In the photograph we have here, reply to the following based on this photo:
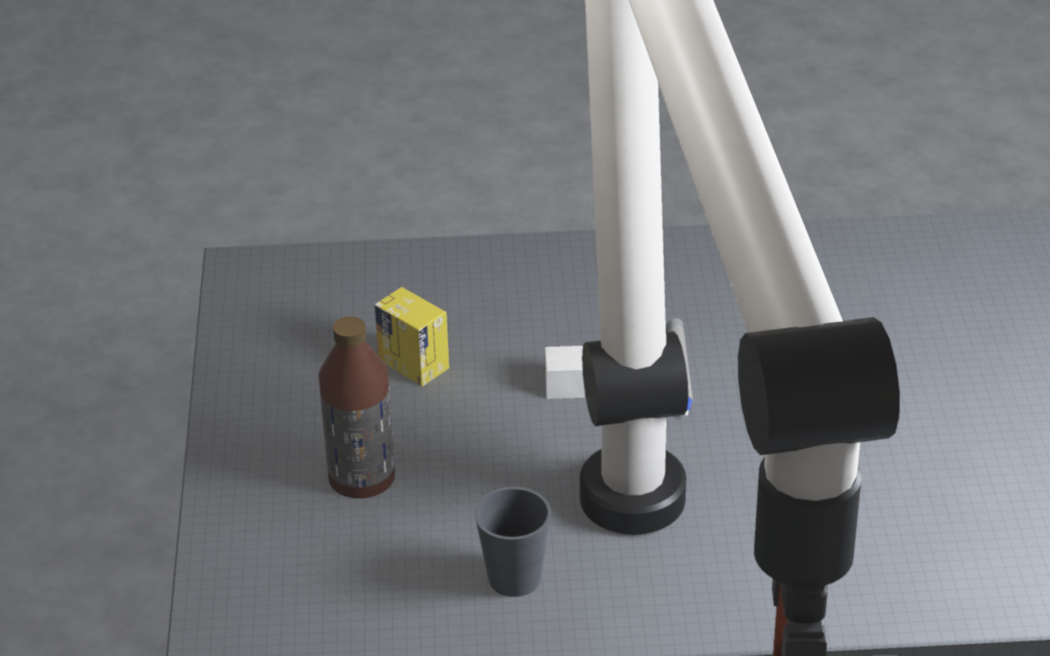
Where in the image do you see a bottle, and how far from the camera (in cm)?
(356, 414), 213.9 cm

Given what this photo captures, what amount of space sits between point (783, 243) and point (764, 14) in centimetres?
279.3

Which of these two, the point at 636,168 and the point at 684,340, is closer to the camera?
the point at 636,168

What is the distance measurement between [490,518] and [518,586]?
67 millimetres

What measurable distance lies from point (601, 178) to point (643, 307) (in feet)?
0.417

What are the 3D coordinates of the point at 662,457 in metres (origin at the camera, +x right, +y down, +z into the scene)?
(0.129, 0.121, 2.143)

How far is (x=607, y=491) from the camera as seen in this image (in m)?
2.156

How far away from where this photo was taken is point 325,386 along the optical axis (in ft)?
7.002

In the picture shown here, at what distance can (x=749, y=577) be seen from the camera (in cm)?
211.2

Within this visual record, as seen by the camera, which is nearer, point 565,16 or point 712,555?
point 712,555

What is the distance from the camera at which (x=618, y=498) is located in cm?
214.8

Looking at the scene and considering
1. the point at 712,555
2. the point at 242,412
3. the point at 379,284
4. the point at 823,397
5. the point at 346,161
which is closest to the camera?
the point at 823,397

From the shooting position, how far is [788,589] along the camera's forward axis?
4.952 ft

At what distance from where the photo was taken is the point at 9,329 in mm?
3530

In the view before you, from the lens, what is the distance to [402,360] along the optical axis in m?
2.338

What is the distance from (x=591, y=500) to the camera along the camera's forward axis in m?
2.154

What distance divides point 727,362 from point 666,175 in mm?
1493

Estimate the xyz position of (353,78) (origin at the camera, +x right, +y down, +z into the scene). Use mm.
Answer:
(-305, -446, 4080)

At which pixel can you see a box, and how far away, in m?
(412,336), 2.304 m
